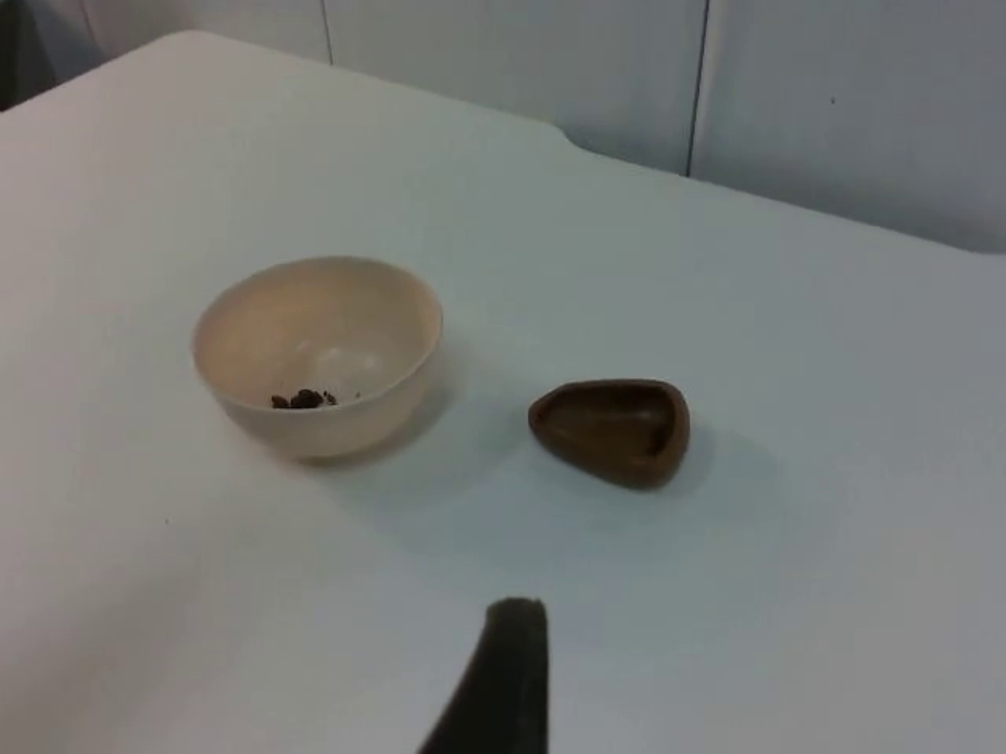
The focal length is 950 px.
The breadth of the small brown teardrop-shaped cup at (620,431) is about 9 centimetres.
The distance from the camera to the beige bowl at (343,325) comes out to 63 centimetres.
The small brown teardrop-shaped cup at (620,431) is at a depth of 57 centimetres.
